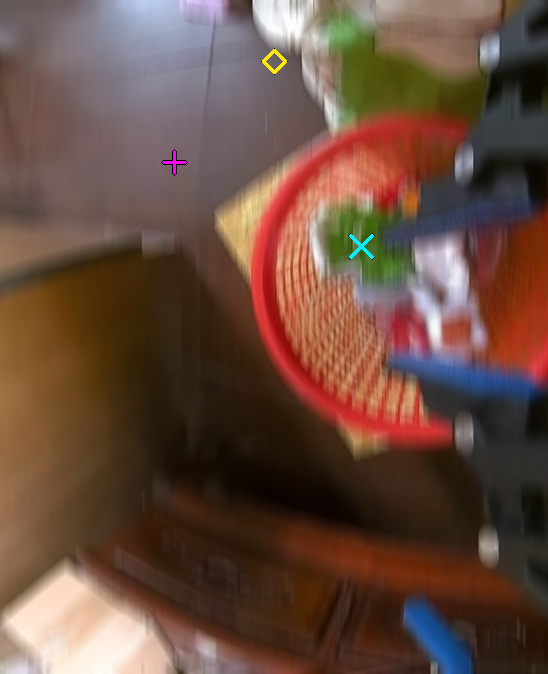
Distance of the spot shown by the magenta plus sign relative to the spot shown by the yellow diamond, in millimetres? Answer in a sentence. As the crow flies, the spot shown by the yellow diamond to the spot shown by the magenta plus sign is 253 mm.
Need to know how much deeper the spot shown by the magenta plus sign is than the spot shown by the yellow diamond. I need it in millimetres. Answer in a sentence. The offset in depth of the spot shown by the magenta plus sign relative to the spot shown by the yellow diamond is 136 mm.
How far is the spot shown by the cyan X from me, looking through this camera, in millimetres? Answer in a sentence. The spot shown by the cyan X appears at a camera distance of 265 mm.
